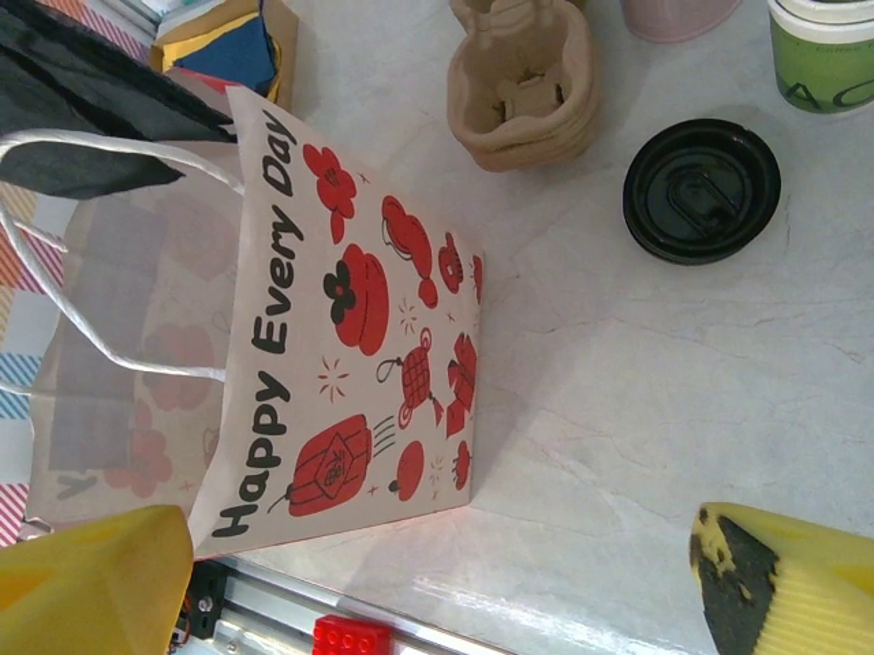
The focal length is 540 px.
Which side of centre would the lidless green cup at pixel x=824, y=40 appear on in a copy of this photo wrongly mirrored left-to-right once, left or right?
Left.
From the camera's view, which way would the lidless green cup at pixel x=824, y=40 have to be slid to move it toward the gripper, right or left?
Left.
